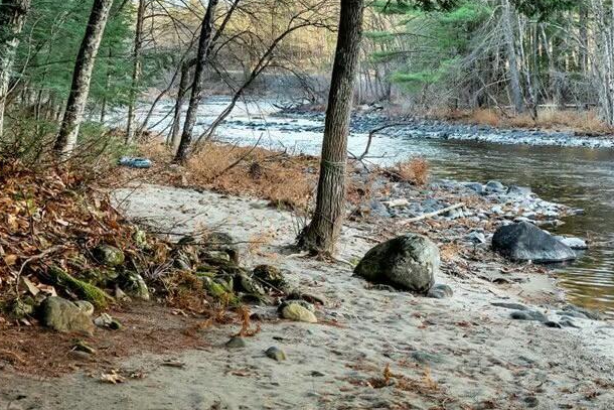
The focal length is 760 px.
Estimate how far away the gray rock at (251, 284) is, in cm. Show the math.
Opposite edges: (236, 271), (266, 295)
Actual size ≈ 33.9 cm
Size in the image = √((266 - 236)² + (295 - 271)²) = 38 px
Depth = focal length · actual size / size in the image = 760 · 33.9 / 38 = 678.0 cm
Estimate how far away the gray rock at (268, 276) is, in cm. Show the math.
Opposite edges: (252, 269), (289, 288)
Actual size ≈ 38.8 cm
Size in the image = √((289 - 252)² + (288 - 269)²) = 42 px
Depth = focal length · actual size / size in the image = 760 · 38.8 / 42 = 702.1 cm
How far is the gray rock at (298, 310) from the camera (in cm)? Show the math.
Opposite edges: (278, 312), (316, 316)
Actual size ≈ 32.1 cm
Size in the image = √((316 - 278)² + (316 - 312)²) = 38 px
Depth = focal length · actual size / size in the image = 760 · 32.1 / 38 = 642.0 cm
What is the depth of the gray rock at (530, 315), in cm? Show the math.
Opposite edges: (509, 313), (546, 317)
Actual size ≈ 38.7 cm
Size in the image = √((546 - 509)² + (317 - 313)²) = 37 px
Depth = focal length · actual size / size in the image = 760 · 38.7 / 37 = 794.9 cm
